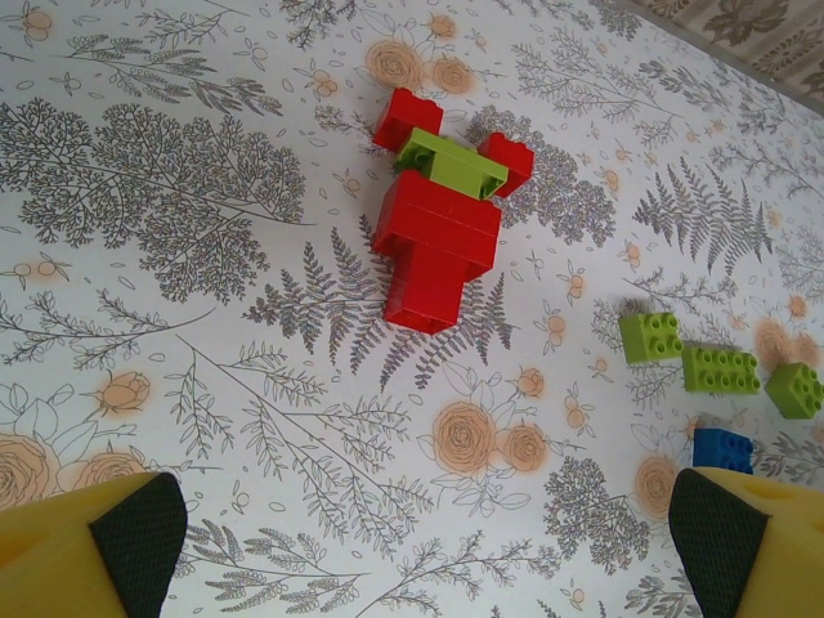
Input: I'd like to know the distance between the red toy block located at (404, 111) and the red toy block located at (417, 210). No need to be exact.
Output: That's roughly 62 mm.
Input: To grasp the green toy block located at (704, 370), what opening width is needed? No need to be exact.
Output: Looks like 30 mm.
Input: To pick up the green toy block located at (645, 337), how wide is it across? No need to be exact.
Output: 35 mm
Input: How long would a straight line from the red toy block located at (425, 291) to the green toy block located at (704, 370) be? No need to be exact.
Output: Roughly 229 mm in a straight line.
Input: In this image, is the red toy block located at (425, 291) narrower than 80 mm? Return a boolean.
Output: True
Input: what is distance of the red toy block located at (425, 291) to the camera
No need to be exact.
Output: Maybe 265 mm.
